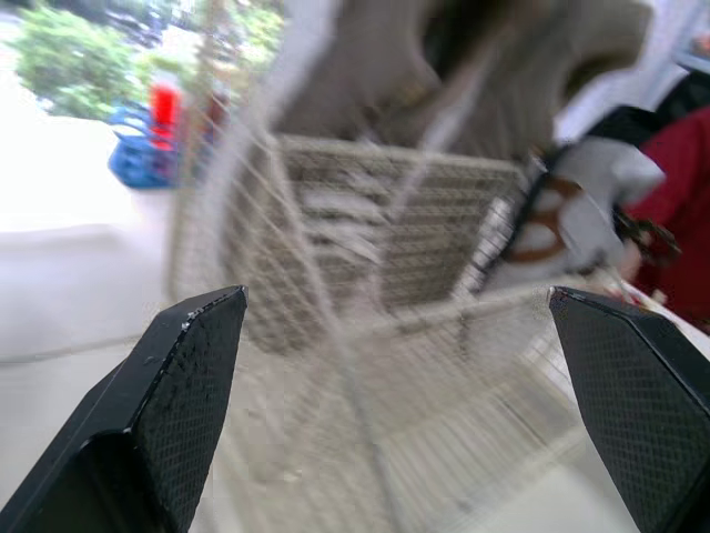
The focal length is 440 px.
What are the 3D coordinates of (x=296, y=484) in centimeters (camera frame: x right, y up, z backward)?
(-3.3, -12.0, -23.9)

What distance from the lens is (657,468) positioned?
0.215ft

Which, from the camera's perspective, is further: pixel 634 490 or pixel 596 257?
pixel 596 257

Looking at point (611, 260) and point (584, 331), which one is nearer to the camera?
point (584, 331)

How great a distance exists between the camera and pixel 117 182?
1.399 feet

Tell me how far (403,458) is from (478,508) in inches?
2.22

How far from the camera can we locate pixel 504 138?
0.266 m

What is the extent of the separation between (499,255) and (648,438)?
8.99 inches

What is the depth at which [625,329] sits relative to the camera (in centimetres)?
7.5

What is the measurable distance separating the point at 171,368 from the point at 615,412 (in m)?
0.075

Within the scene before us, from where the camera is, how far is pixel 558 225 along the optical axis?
0.267 metres

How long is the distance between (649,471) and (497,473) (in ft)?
0.882

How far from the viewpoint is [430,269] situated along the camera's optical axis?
308mm

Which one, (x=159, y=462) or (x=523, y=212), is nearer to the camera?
(x=159, y=462)

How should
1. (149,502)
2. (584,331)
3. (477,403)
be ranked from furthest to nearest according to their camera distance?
(477,403), (584,331), (149,502)

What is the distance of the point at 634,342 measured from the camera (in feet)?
0.236

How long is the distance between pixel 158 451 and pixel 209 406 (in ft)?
0.058

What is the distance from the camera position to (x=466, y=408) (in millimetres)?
346

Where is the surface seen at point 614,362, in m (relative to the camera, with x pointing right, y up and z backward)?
(0.046, -0.017, -0.077)

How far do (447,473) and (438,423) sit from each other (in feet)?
0.130

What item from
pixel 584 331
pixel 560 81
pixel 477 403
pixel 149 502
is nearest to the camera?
pixel 149 502

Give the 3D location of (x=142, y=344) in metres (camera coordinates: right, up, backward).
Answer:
(-0.034, -0.012, -0.068)

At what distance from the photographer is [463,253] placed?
31.6cm
